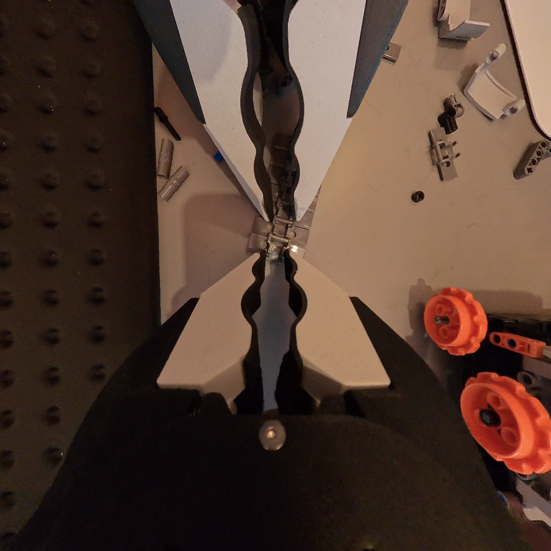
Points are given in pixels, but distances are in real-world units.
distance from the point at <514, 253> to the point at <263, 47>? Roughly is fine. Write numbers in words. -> twenty-three centimetres
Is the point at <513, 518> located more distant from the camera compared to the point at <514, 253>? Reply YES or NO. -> NO
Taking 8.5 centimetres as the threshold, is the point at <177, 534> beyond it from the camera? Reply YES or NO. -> NO
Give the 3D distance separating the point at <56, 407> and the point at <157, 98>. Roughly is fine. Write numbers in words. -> twenty centimetres
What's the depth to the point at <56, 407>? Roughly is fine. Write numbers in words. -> thirteen centimetres
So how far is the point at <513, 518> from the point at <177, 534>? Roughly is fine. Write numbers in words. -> nineteen centimetres
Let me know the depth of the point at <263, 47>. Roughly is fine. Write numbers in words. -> fifteen centimetres
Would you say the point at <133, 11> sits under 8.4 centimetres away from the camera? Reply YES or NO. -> NO
